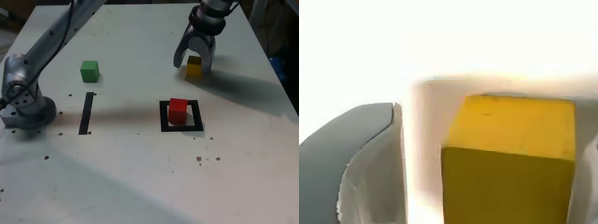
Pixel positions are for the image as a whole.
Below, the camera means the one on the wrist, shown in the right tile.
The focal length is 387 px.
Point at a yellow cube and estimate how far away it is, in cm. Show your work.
Position in the image: (511, 167)
Edges: (441, 169), (573, 177)
Span in the image = sqrt((573 - 441)^2 + (177 - 169)^2) = 132 px
Actual span ≈ 3.8 cm
Depth = focal length * actual span / span in the image = 387 * 3.8 / 132 = 11.1 cm
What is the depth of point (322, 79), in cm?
17.5
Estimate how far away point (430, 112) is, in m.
0.165
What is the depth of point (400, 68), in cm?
15.9
